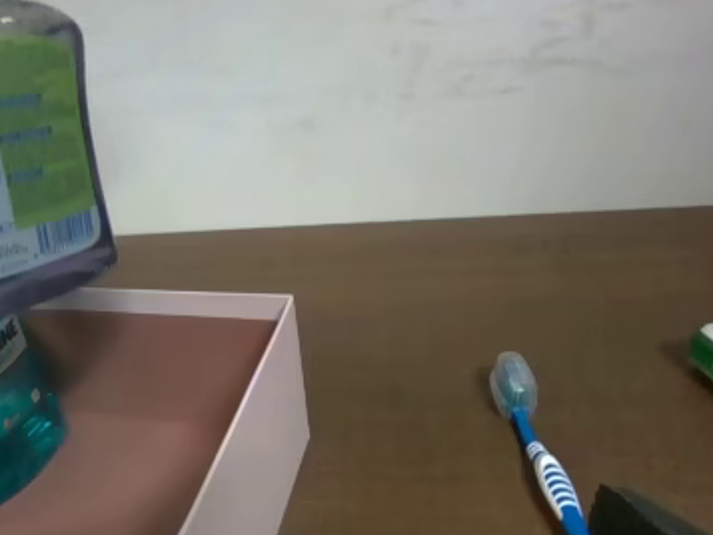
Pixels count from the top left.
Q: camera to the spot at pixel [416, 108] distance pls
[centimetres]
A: Roughly 58.6 cm.
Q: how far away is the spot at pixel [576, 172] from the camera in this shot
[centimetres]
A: That's 60.9 cm.
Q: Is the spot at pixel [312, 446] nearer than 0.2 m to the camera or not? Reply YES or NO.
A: NO
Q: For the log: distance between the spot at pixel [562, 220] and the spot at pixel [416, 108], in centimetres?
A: Looks like 16.3 cm.
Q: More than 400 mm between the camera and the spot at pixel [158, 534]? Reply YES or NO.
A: NO
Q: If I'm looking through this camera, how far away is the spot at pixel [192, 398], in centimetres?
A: That's 36.5 cm.
